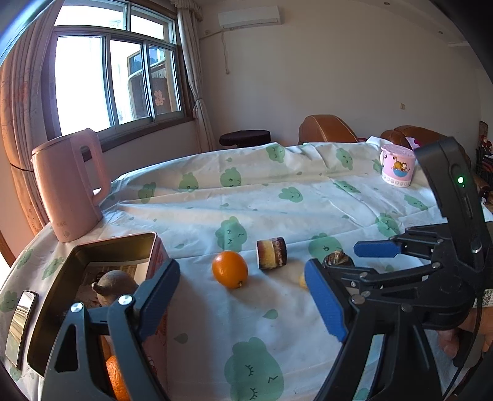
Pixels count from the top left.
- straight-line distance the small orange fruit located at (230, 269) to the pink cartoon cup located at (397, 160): 42 cm
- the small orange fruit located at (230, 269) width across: 4 cm
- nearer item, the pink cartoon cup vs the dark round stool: the pink cartoon cup
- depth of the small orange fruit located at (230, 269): 18 cm
